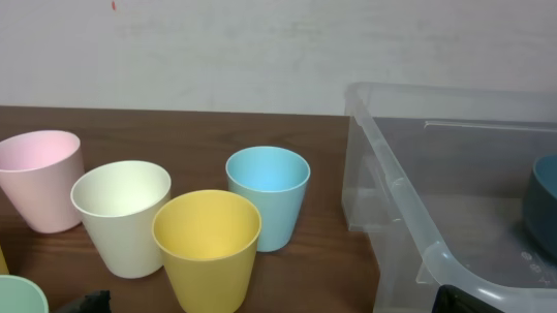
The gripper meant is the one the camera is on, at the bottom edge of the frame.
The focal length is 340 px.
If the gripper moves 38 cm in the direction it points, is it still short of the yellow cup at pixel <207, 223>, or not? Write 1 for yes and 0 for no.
0
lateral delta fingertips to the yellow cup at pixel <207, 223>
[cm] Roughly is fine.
From here, 5 cm to the left.
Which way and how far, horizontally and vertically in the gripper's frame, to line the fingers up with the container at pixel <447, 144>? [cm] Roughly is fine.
It's 20 cm to the right and 5 cm down.
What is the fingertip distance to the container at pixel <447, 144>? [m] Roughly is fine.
I estimate 0.36 m.
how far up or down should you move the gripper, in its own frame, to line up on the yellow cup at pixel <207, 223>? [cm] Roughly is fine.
You'd move 8 cm down.
